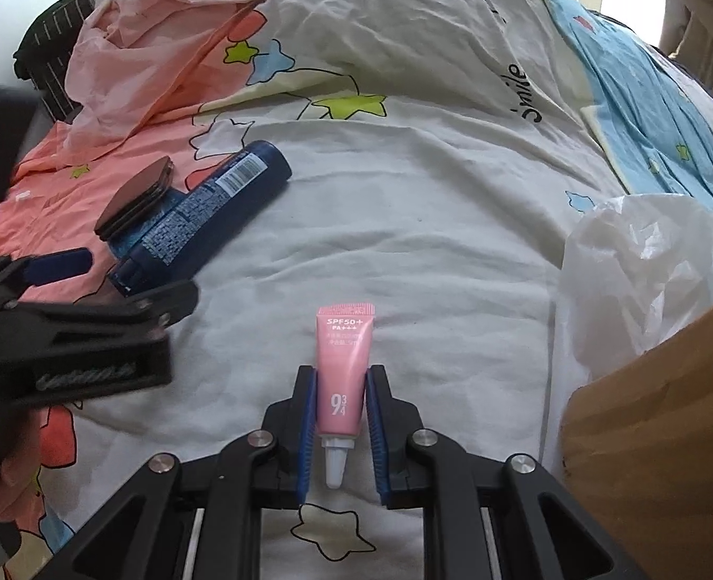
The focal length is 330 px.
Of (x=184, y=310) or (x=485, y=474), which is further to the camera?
(x=184, y=310)

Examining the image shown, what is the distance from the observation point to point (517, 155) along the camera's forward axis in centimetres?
21.6

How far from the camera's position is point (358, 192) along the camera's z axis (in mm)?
198

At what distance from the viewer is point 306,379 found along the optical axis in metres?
0.106

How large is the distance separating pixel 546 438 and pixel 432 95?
278 mm

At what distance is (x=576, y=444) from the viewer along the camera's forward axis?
0.094m

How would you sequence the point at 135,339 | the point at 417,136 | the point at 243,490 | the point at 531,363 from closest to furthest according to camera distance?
the point at 243,490
the point at 135,339
the point at 531,363
the point at 417,136

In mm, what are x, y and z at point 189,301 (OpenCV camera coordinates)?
(-81, 5, 142)

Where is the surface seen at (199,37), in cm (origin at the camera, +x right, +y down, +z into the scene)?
(-17.3, -29.0, 25.3)

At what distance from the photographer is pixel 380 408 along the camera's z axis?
9.1cm

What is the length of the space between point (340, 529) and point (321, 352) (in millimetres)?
73

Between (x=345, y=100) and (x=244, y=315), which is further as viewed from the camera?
(x=345, y=100)

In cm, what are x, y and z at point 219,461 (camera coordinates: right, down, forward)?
(-3.3, 4.1, 6.5)

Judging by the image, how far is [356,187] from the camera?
201 millimetres

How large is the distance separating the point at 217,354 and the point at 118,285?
0.229ft

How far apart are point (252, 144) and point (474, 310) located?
171mm

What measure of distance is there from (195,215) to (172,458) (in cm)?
13.9

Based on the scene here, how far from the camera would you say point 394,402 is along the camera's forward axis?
0.094 metres

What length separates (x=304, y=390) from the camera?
0.325ft

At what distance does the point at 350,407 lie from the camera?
0.360ft

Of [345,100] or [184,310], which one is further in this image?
[345,100]

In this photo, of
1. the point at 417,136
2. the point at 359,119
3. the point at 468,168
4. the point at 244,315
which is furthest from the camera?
the point at 359,119
